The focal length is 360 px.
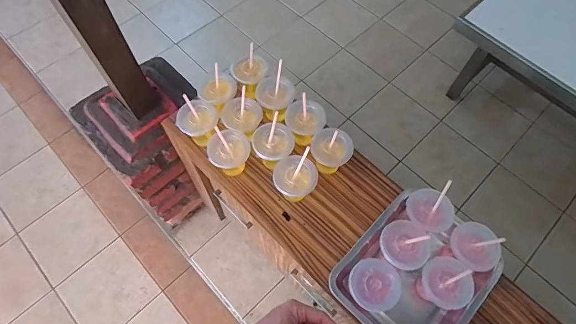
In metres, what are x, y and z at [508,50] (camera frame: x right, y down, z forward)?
(0.765, -0.386, 1.245)

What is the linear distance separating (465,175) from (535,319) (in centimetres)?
85.4

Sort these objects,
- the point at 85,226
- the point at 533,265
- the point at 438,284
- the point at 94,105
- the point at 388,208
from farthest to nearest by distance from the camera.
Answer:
the point at 85,226 → the point at 533,265 → the point at 94,105 → the point at 388,208 → the point at 438,284

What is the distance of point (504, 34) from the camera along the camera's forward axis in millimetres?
1228

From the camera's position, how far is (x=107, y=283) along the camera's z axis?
4.506ft

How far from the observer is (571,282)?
127.9 centimetres

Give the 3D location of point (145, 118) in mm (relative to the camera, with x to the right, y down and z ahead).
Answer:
(-400, -123, 1006)

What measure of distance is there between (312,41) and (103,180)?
118.8 centimetres

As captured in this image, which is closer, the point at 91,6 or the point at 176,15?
the point at 91,6

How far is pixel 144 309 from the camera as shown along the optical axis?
1341mm

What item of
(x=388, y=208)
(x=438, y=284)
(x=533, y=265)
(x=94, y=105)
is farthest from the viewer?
(x=533, y=265)

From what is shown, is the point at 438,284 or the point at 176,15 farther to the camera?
the point at 176,15

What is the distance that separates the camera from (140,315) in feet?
4.362

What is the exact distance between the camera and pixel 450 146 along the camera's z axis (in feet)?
5.071

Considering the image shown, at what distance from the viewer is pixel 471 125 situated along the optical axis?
158.4 cm

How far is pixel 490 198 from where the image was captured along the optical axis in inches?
56.87

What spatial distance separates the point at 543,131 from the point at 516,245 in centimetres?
56.0

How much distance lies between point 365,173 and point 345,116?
799 millimetres

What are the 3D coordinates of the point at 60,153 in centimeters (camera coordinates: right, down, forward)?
(-103.4, -3.9, 163.2)

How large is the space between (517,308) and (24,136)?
6.435ft

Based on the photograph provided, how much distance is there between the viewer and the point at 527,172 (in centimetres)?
148.2

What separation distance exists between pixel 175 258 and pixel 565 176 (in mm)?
1619

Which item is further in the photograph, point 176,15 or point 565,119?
point 176,15
